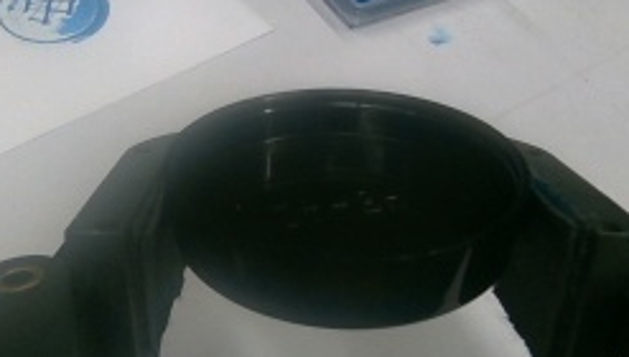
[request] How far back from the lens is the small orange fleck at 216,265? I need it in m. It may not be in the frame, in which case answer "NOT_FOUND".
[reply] NOT_FOUND
